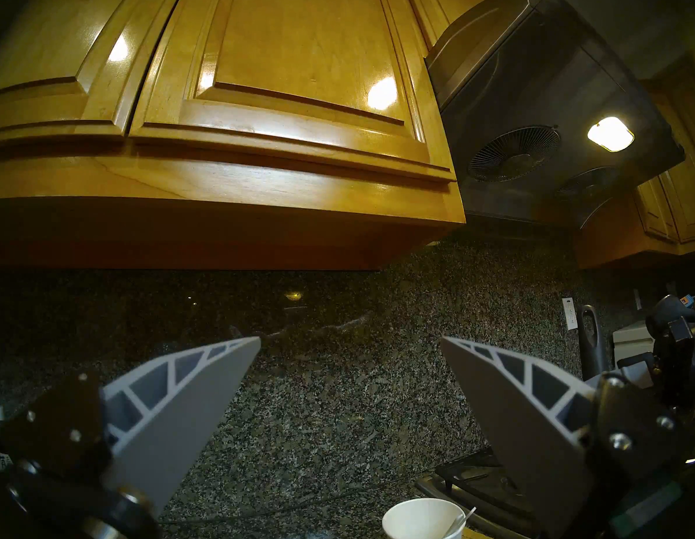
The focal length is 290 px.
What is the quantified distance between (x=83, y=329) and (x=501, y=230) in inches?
41.86

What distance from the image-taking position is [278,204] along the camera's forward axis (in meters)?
0.307

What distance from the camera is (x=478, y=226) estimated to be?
817 mm

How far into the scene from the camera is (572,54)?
1.108 ft

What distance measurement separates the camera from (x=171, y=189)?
0.873ft

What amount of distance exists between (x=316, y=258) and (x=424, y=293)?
28.6cm

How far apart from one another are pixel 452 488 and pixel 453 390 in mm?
232

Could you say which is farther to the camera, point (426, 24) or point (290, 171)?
point (426, 24)

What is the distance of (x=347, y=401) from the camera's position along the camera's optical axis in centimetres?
55.5

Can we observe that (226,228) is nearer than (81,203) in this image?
No

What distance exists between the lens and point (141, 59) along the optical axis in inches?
10.21

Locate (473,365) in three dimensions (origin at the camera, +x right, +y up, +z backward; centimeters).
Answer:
(4.0, -3.1, -8.8)

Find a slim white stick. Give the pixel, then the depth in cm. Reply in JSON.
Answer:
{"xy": [463, 519], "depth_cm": 24.7}

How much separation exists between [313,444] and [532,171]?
0.790 m

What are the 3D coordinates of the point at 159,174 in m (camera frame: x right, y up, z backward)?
(-0.192, 0.096, -0.264)

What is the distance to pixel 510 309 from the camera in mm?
794

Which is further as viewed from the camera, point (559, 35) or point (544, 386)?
point (559, 35)

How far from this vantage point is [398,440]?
573mm
